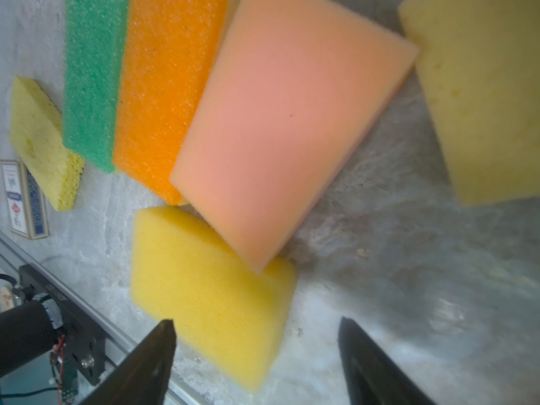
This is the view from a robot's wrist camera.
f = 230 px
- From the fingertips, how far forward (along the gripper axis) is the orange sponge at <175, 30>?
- Looks like 89 millimetres.
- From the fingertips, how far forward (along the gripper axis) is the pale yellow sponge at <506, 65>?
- Looks like 11 millimetres.
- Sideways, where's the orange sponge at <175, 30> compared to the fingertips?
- Looks like 42 millimetres to the left.
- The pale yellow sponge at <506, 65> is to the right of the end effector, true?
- yes
